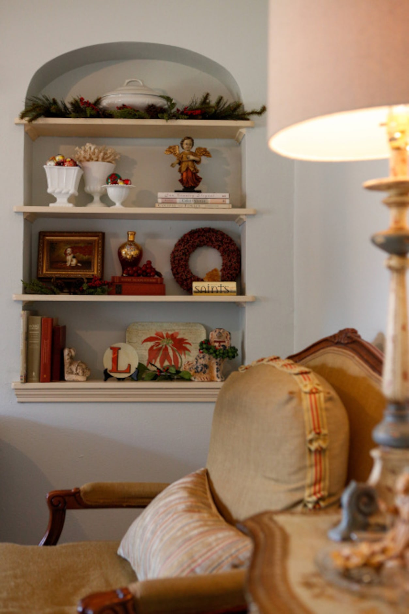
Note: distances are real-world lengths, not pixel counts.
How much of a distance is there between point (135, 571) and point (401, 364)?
3.18ft

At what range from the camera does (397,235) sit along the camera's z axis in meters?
0.90

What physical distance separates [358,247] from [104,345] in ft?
4.70

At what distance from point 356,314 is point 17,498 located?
1734 millimetres

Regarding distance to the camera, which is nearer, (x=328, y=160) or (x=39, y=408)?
(x=328, y=160)

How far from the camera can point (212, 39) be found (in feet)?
8.79

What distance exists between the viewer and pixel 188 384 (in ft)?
8.70

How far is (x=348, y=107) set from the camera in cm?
85

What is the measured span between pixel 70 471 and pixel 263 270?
1.22 m

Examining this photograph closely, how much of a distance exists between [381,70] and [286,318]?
6.26ft

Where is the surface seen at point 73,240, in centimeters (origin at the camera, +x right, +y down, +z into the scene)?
(-60, -30, 279)

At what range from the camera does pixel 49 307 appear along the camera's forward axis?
2.84 meters

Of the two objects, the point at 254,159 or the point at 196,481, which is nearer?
the point at 196,481

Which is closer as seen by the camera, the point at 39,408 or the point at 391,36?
the point at 391,36

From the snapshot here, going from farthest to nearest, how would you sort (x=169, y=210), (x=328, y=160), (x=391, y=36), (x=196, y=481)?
1. (x=169, y=210)
2. (x=196, y=481)
3. (x=328, y=160)
4. (x=391, y=36)

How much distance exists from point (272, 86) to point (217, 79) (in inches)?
80.7

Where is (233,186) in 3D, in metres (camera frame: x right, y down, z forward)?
(0.14, -0.57, 2.89)

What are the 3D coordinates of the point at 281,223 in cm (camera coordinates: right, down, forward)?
(34, -37, 270)

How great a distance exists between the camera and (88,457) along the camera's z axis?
269cm

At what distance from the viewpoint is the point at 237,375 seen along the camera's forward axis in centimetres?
162

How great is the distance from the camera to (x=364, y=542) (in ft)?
2.68

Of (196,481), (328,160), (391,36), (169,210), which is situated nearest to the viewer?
(391,36)

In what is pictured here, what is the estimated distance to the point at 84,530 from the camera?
8.91 feet
